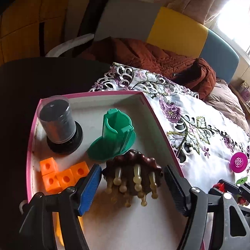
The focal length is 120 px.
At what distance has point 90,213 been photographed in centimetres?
10.7

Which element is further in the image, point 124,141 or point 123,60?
point 123,60

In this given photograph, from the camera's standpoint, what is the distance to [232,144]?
0.844 feet

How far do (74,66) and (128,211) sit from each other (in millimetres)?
365

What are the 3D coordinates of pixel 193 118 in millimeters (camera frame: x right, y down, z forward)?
(170, -19, 259)

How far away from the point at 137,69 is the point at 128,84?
0.06 m

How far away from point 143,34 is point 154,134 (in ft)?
2.49

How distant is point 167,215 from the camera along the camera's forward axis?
0.12 meters

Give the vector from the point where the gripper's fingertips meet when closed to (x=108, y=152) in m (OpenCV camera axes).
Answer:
(-0.029, -0.011, 0.018)

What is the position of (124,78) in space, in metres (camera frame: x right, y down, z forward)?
(-0.003, -0.111, 0.270)

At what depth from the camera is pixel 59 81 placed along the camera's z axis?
0.797ft

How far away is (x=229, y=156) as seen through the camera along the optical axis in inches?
8.78

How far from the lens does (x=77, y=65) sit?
0.984ft

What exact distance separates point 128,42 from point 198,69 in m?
0.40

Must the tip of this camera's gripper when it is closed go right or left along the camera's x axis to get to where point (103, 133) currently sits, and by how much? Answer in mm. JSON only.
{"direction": "left", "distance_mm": 34}

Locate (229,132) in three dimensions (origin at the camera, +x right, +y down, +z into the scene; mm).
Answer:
(362, 15, 290)

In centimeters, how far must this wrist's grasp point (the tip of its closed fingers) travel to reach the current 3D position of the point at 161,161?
5.9

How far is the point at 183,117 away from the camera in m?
0.25

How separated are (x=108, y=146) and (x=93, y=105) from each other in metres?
0.10

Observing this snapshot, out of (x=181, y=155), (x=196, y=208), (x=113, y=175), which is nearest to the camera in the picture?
(x=196, y=208)

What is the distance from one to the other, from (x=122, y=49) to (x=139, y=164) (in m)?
0.58

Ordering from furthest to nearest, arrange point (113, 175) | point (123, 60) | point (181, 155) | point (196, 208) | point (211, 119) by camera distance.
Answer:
point (123, 60) → point (211, 119) → point (181, 155) → point (113, 175) → point (196, 208)

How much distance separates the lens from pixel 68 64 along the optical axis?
30.1 centimetres

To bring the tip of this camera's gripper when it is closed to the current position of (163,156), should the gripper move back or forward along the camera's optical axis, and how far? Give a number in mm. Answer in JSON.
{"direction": "forward", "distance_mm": 36}

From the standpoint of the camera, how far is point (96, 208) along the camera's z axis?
113mm

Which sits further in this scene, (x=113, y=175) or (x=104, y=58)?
(x=104, y=58)

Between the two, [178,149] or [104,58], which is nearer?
[178,149]
